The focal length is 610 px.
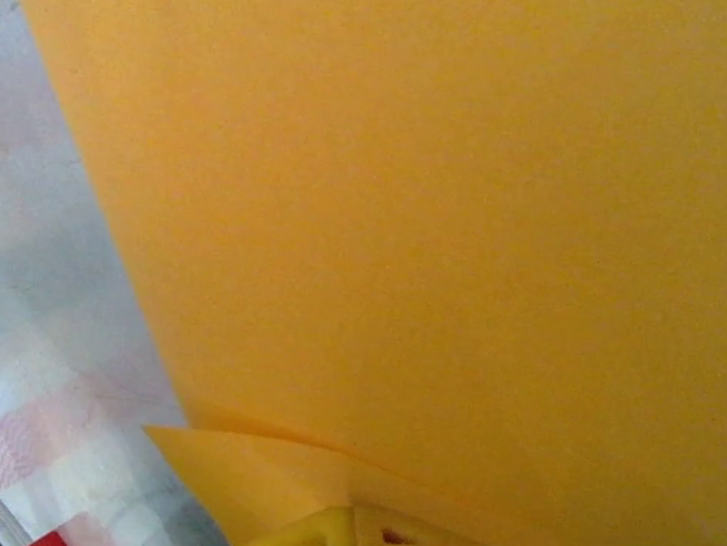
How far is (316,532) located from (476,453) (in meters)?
0.024

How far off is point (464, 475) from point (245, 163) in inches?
1.95

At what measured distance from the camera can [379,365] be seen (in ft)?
0.254

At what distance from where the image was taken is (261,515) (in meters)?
0.115

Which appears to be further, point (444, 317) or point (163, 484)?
point (163, 484)

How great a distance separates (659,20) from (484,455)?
0.164 ft

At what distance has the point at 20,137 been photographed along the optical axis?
127 mm

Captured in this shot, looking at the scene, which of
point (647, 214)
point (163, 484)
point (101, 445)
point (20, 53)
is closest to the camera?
point (647, 214)

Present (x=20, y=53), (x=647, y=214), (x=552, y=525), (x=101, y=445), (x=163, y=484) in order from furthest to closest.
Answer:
(x=101, y=445) > (x=163, y=484) > (x=20, y=53) > (x=552, y=525) > (x=647, y=214)

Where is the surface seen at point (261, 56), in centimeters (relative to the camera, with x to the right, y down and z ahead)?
(-1.2, -2.5, 7.3)

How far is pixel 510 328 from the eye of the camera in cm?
6.4

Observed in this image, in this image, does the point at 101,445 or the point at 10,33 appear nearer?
the point at 10,33

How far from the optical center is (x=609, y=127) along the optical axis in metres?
0.048

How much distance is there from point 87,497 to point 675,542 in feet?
0.740

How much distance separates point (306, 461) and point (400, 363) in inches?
1.22

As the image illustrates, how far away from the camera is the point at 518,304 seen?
6.2 centimetres

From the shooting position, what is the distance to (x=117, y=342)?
0.135m

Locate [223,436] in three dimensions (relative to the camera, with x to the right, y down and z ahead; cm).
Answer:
(-2.6, 3.0, 11.1)

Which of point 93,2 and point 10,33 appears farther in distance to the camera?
point 10,33

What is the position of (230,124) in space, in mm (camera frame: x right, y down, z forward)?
(-18, -19, 81)

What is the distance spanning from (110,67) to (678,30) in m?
0.080

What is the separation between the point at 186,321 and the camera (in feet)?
0.346

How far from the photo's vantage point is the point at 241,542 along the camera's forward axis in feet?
0.413
